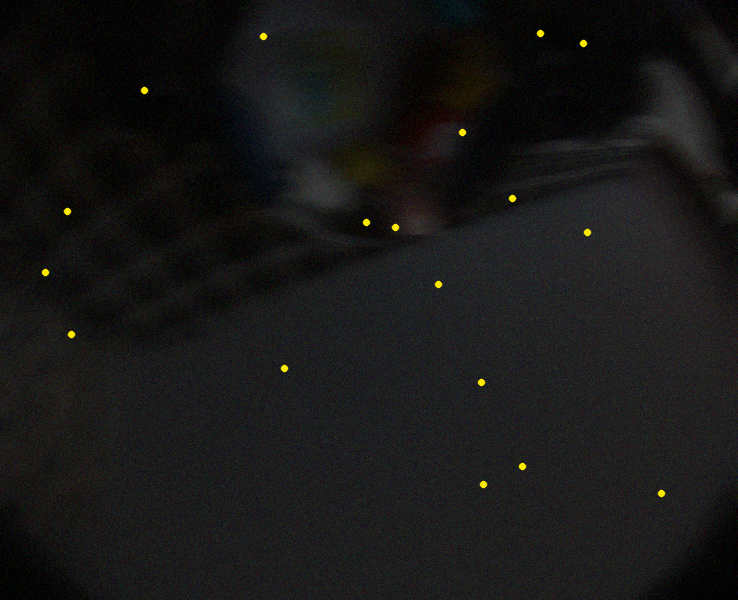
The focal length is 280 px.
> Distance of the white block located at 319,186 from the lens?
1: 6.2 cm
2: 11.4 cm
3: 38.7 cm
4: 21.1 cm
4: 21.1 cm
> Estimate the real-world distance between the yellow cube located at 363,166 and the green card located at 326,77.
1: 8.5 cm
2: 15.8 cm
1: 8.5 cm
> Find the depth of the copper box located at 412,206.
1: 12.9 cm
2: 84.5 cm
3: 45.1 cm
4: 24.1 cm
4: 24.1 cm
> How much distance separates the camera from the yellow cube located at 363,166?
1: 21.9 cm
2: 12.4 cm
1: 21.9 cm
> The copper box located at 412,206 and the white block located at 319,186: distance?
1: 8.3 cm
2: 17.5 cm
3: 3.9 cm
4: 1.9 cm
1: 8.3 cm
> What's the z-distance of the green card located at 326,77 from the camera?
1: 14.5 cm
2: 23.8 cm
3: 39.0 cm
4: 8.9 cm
1: 14.5 cm
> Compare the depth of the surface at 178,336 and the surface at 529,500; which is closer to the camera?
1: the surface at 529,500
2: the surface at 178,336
1: the surface at 529,500
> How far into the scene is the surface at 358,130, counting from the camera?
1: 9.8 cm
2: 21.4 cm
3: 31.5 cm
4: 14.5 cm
2: 21.4 cm
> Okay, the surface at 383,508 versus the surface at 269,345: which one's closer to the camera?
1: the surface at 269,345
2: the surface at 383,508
2: the surface at 383,508
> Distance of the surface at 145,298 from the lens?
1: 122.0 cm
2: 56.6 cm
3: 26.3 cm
3: 26.3 cm
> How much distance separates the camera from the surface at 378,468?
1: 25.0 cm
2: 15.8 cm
1: 25.0 cm
